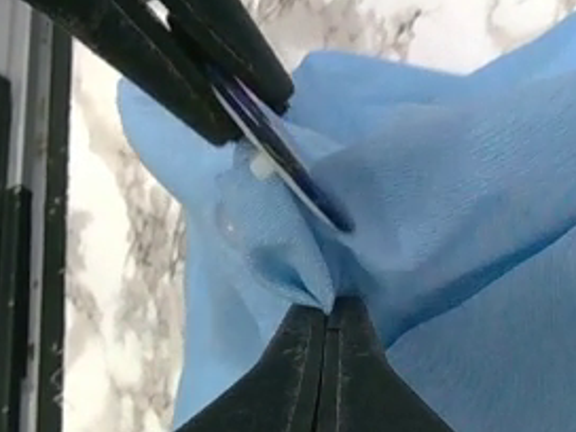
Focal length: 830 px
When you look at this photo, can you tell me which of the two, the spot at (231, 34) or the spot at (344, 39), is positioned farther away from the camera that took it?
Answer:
The spot at (344, 39)
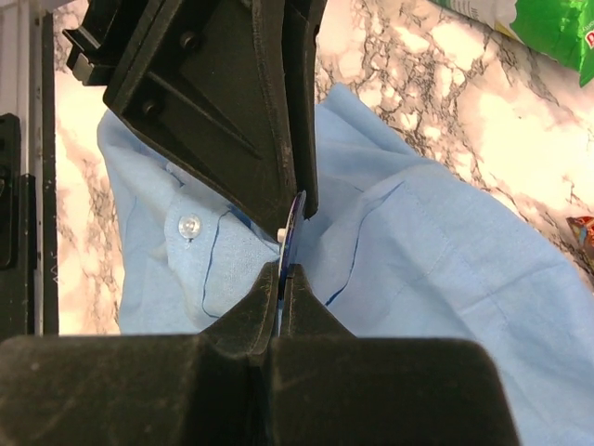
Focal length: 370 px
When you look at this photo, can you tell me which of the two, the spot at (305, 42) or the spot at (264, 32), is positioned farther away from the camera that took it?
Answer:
The spot at (305, 42)
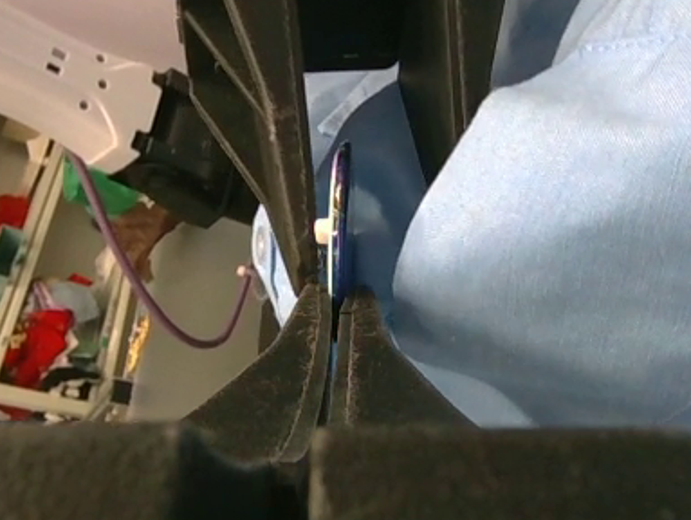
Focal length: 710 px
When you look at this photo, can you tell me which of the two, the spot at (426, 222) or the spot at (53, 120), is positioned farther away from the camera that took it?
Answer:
The spot at (53, 120)
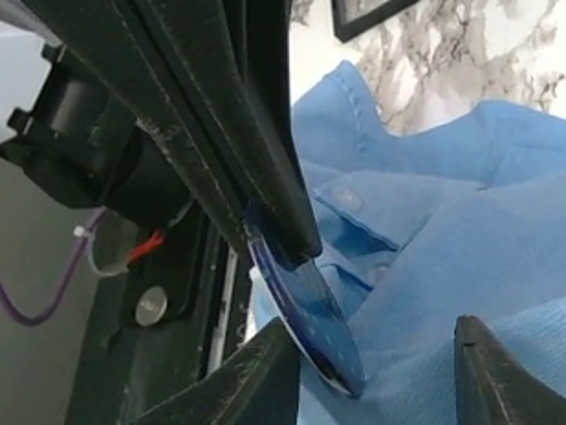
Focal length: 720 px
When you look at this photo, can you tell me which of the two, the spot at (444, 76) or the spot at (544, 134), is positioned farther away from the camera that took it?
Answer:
The spot at (444, 76)
